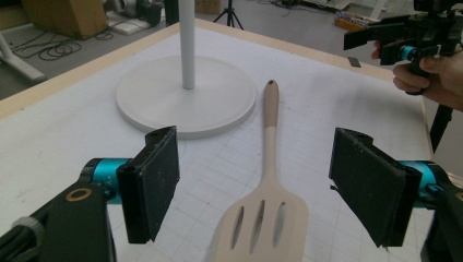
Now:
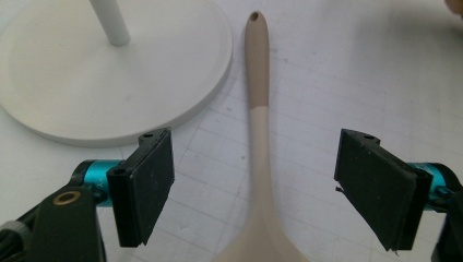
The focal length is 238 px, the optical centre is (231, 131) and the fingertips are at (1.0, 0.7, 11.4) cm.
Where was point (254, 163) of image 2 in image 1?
[265, 157]
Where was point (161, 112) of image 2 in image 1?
[207, 125]
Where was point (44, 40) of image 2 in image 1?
[145, 82]
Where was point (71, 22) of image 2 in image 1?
[161, 75]
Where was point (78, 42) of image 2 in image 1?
[164, 85]
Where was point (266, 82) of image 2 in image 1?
[276, 115]
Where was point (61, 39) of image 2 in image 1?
[155, 83]
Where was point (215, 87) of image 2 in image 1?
[244, 116]
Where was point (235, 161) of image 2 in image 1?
[253, 155]
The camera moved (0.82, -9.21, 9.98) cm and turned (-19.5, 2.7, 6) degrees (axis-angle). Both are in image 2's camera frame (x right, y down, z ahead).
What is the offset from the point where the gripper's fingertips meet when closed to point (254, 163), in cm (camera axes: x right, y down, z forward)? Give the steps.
In image 1: (265, 157)
Lens distortion: small
With the camera's turn undone = (265, 157) rotated by (19.5, -2.7, -6) degrees = (252, 72)
Shift in y = 72 - 163 = -91 px
Pixels from centre = 72 - 131 = -59 px
Depth = (focal length · move down - pixels from centre · move ahead) / shift = (238 · (-9.21) - (-59) · 9.98) / (-91) = (-2191.98 - (-588.82)) / (-91) = -1603.16 / (-91) = 17.6 cm
Right of the camera = (x - centre x) · depth / focal length = (254 - 231) · 17.6 / 238 = 1.7 cm
Down from the camera = (y - centre y) · depth / focal length = (163 - 131) · 17.6 / 238 = 2.4 cm
From the fingertips = (right, down, depth) - fingertips = (1.7, 2.4, 17.6) - (1.0, 0.7, 11.4) = (0.7, 1.7, 6.2) cm
Between the fingers? no
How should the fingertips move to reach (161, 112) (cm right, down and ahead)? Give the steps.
In image 1: (207, 125)
Lens distortion: small
With the camera's turn undone = (207, 125) rotated by (19.5, -2.7, -6) degrees = (188, 43)
Shift in y = 43 - 112 = -69 px
Pixels from centre = 43 - 131 = -88 px
Depth = (focal length · move down - pixels from centre · move ahead) / shift = (238 · (-9.21) - (-88) · 9.98) / (-69) = (-2191.98 - (-878.24)) / (-69) = -1313.74 / (-69) = 19.0 cm
Right of the camera ≈ -5.7 cm
Down from the camera ≈ -1.4 cm
From the fingertips = (right, down, depth) - fingertips = (-5.7, -1.4, 19.0) - (1.0, 0.7, 11.4) = (-6.7, -2.1, 7.6) cm
Between the fingers? no
